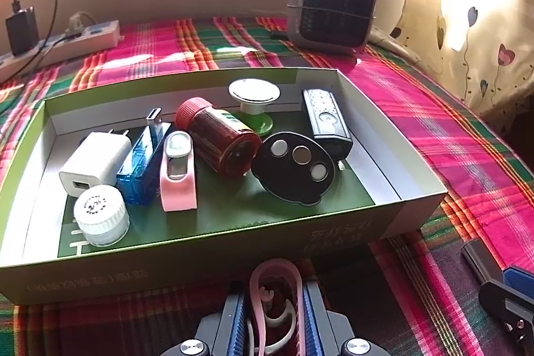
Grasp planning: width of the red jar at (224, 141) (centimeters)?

Best guess: 3.1 centimeters.

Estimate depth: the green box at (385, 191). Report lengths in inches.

About 7.4 inches.

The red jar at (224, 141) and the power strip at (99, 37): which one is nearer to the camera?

Looks like the red jar.

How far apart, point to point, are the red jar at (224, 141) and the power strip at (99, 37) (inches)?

They're about 12.6 inches apart.

